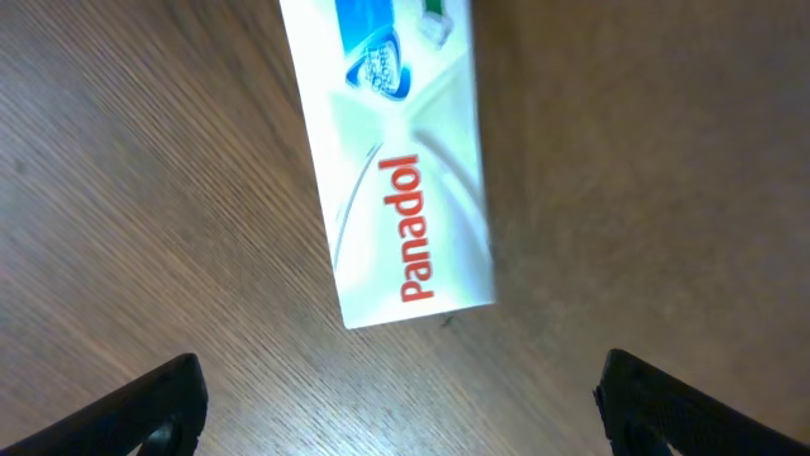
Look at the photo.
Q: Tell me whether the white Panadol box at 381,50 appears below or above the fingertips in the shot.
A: above
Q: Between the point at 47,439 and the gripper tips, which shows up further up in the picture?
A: the gripper tips
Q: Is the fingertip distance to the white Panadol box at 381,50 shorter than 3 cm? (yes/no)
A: no
